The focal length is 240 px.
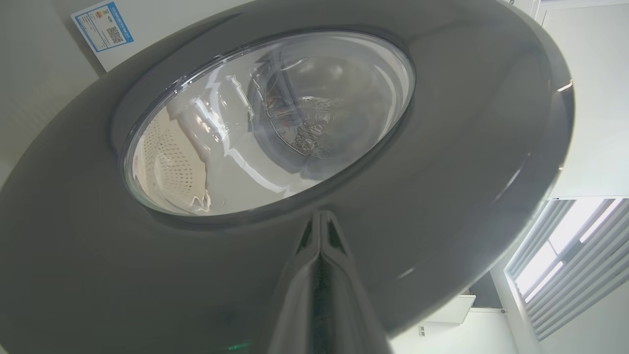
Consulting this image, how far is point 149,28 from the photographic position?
0.389m

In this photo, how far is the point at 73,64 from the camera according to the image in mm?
432

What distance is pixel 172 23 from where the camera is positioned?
1.255 feet
